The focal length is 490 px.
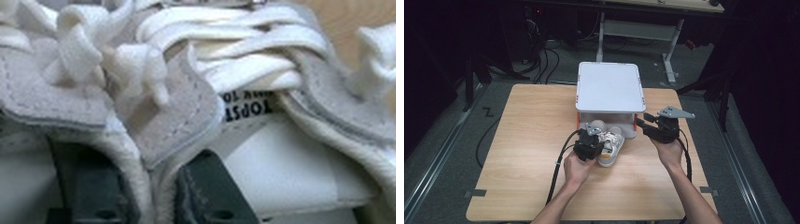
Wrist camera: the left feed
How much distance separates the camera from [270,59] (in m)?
0.104

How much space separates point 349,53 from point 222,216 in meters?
0.219

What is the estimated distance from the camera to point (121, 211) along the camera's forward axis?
7.7 cm

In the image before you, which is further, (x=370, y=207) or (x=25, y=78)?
(x=370, y=207)

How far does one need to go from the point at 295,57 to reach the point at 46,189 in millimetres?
57

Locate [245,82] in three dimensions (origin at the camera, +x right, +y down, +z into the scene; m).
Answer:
(0.009, -0.006, 0.101)

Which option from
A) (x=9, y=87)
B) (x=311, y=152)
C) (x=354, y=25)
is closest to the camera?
(x=9, y=87)

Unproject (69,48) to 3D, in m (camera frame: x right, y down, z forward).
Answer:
(-0.024, -0.012, 0.089)

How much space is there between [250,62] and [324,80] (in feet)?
0.050

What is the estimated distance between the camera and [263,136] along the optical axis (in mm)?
105

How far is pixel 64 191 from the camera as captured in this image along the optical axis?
0.302 feet

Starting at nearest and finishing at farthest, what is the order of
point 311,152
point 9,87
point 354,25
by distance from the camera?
point 9,87 < point 311,152 < point 354,25

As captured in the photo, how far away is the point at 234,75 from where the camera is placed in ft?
0.329

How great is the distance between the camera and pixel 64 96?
87 millimetres

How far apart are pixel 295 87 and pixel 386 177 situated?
0.024 metres

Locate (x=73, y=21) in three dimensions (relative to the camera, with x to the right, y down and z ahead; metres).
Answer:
(-0.023, -0.017, 0.091)

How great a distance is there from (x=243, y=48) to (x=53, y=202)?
0.160ft

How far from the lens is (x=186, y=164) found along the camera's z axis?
9.3 cm

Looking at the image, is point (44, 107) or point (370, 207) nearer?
point (44, 107)

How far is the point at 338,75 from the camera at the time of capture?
4.23 inches

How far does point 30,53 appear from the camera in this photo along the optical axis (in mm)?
89

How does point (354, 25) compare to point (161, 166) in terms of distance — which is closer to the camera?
point (161, 166)
